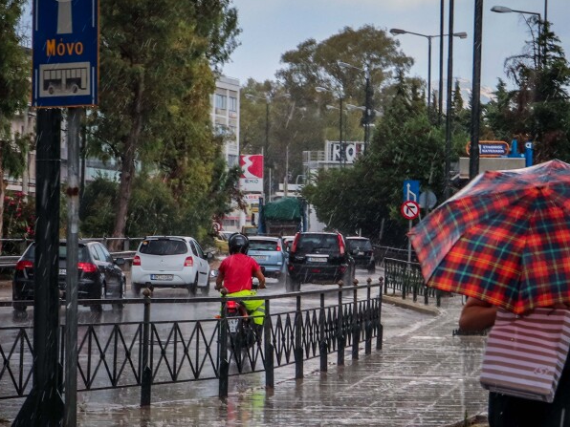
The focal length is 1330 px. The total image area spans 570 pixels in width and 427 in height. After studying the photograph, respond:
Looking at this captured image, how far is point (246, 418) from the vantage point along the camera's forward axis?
37.9ft

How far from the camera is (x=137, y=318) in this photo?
1258 centimetres

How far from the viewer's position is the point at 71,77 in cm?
905

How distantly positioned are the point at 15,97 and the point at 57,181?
3323 cm

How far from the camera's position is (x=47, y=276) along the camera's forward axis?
9785 mm

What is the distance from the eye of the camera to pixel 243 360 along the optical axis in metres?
14.4

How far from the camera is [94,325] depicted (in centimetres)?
1223

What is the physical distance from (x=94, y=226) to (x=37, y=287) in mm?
47072

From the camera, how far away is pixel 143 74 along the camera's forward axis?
1891 inches

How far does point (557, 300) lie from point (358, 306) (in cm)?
1271

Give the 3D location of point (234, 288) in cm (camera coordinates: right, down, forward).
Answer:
(-60, 90, 1580)

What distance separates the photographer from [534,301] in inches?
225

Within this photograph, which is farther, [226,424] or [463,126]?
[463,126]

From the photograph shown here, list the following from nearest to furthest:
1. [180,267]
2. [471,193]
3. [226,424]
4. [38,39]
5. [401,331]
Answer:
[471,193] < [38,39] < [226,424] < [401,331] < [180,267]

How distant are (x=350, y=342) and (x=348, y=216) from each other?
170 ft

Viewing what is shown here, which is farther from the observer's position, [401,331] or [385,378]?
[401,331]

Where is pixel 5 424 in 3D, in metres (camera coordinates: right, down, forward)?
(-2.27, 1.72, 10.81)

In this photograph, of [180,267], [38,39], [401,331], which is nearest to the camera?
[38,39]

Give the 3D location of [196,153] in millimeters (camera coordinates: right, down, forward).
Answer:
(-3837, -2612, 57895)

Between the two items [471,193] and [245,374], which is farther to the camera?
[245,374]

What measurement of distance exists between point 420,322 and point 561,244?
21183 millimetres

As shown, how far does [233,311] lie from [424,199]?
85.8 feet

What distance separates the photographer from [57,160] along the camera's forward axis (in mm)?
9908
